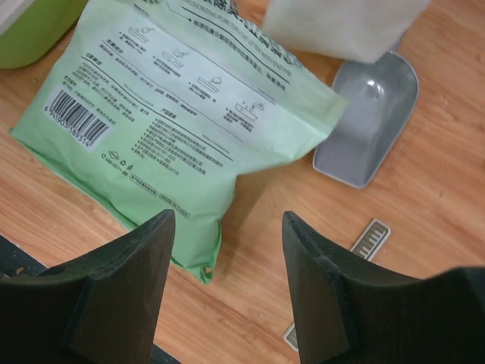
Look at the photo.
The white cloth bag at x=347, y=29 won't move. To reach it, does the grey metal scoop at x=381, y=90 go up or down in the image?
Answer: up
Considering only the image, should the grey metal scoop at x=381, y=90 be slid left or right to align with the gripper?
Answer: left
Which way do we move the white cloth bag at x=347, y=29 to line it up with the gripper, right or left in the photo?
Answer: left
